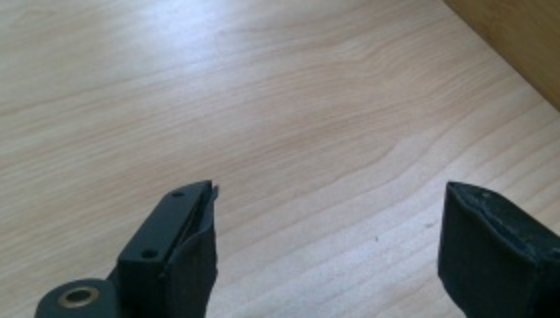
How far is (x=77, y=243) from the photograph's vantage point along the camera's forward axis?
0.487 feet

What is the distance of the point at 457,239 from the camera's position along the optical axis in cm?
9.0

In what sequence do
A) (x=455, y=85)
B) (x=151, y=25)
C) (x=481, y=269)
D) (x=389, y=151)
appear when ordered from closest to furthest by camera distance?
(x=481, y=269)
(x=389, y=151)
(x=455, y=85)
(x=151, y=25)

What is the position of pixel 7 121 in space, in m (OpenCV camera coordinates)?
(-0.112, -0.015, 0.182)

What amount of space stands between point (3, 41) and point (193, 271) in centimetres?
19.2

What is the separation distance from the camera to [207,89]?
0.627 ft

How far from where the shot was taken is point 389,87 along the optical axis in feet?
0.62

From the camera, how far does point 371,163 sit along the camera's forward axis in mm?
166

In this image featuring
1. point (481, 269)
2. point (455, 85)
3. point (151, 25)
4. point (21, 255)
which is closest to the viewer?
point (481, 269)

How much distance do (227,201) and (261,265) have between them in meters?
0.03

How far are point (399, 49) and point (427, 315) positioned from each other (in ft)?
0.41

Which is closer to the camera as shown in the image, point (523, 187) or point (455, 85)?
point (523, 187)

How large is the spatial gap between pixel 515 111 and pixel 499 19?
4.6cm

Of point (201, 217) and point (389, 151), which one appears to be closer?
point (201, 217)

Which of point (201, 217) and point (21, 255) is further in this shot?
point (21, 255)

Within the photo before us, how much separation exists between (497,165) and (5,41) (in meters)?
0.23

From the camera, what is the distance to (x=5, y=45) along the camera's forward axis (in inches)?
8.29

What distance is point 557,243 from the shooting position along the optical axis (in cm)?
7.0

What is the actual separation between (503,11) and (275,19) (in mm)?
104

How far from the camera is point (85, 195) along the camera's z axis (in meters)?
0.16

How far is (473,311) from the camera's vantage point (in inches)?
3.28

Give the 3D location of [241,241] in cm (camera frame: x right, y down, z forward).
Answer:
(-1.3, 2.8, 14.8)

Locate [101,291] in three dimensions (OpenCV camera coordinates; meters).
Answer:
(-0.028, 0.021, 0.067)
